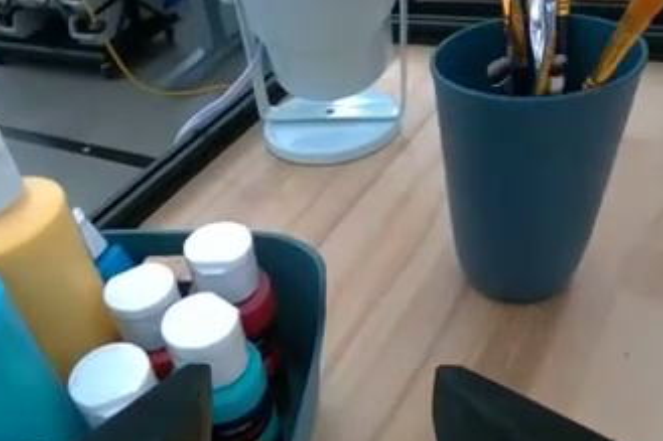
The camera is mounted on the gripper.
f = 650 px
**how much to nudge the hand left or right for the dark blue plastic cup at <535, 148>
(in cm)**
About 9.8 cm right, I think.

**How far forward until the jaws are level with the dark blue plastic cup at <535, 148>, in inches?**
6.7 in along the approach axis.

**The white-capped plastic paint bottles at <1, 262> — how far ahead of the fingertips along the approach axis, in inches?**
Around 4.0 in forward.

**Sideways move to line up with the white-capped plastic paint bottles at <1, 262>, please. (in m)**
About 0.096 m left, I think.

